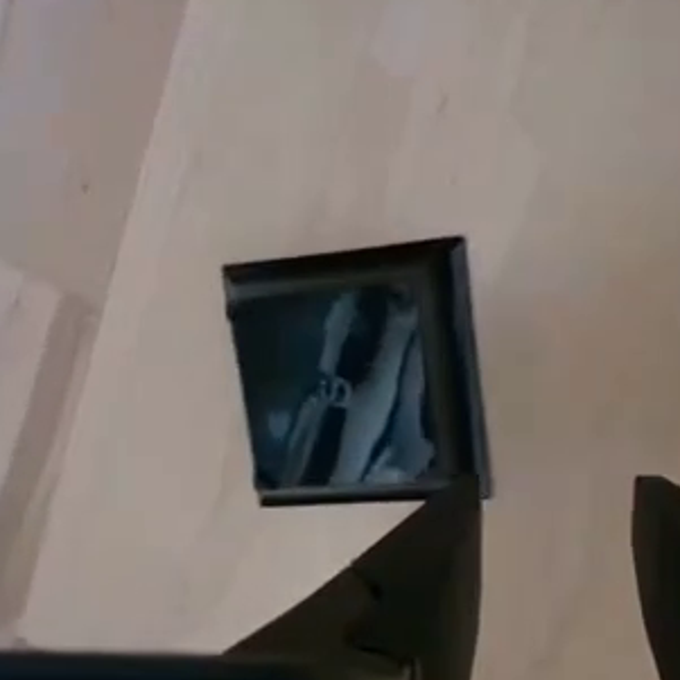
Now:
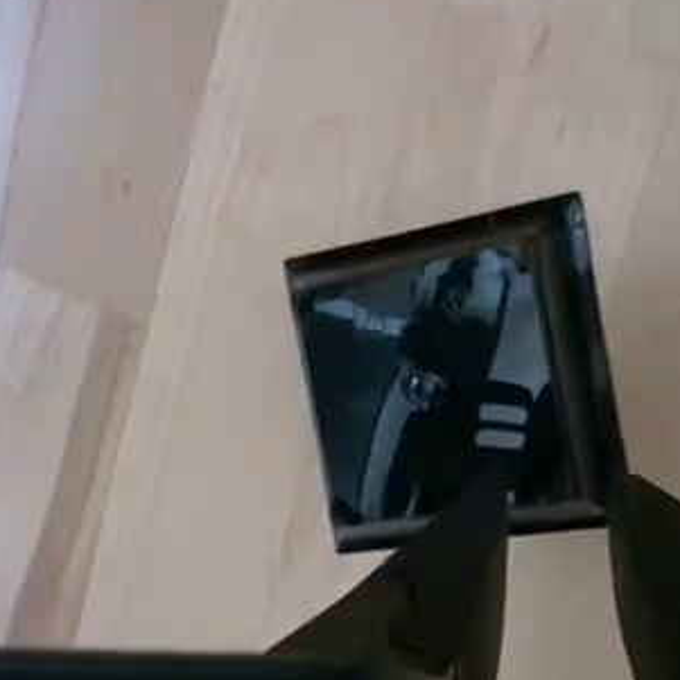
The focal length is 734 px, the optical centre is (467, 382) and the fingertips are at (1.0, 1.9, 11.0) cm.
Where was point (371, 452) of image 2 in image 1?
[292, 436]
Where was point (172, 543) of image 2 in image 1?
[122, 492]
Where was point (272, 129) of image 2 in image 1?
[215, 151]
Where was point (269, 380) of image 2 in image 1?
[207, 368]
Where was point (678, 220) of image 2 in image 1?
[537, 263]
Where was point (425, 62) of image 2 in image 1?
[347, 109]
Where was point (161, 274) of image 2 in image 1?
[115, 266]
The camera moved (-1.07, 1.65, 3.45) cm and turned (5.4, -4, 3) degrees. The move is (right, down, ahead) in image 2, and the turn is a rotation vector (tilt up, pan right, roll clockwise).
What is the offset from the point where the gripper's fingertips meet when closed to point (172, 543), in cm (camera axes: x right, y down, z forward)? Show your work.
Same point in image 1: (122, 492)
Lens distortion: small
With the camera's turn undone = (122, 492) rotated by (-5.4, 4, -3) degrees = (185, 576)
Disparity in y = 576 - 543 = 33 px
Pixels from centre = 576 - 382 = 194 px
Depth = (focal length × move down - pixels from centre × move ahead) / disparity = (734 × 1.65 - 194 × 3.45) / 33 = (1211.1 - 669.3) / 33 = 541.8 / 33 = 16.4 cm
Right of the camera = (x - centre x) × depth / focal length = (172 - 467) × 16.4 / 734 = -6.6 cm
Down from the camera = (y - centre y) × depth / focal length = (543 - 382) × 16.4 / 734 = 3.6 cm
From the fingertips = (right, down, depth) - fingertips = (-6.6, 3.6, 16.4) - (1.0, 1.9, 11.0) = (-7.6, 1.7, 5.4) cm
Between the fingers? no
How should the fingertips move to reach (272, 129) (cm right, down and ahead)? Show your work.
Same point in image 1: (215, 151)
Lens distortion: small
With the camera's turn undone = (215, 151) rotated by (-5.4, 4, -3) degrees = (267, 241)
Disparity in y = 241 - 129 = 112 px
Pixels from centre = 241 - 382 = -141 px
Depth = (focal length × move down - pixels from centre × move ahead) / disparity = (734 × 1.65 - (-141) × 3.45) / 112 = (1211.1 - (-486.45)) / 112 = 1697.55 / 112 = 15.2 cm
Right of the camera = (x - centre x) × depth / focal length = (272 - 467) × 15.2 / 734 = -4.0 cm
Down from the camera = (y - centre y) × depth / focal length = (129 - 382) × 15.2 / 734 = -5.2 cm
From the fingertips = (right, down, depth) - fingertips = (-4.0, -5.2, 15.2) - (1.0, 1.9, 11.0) = (-5.0, -7.1, 4.2) cm
Between the fingers? no
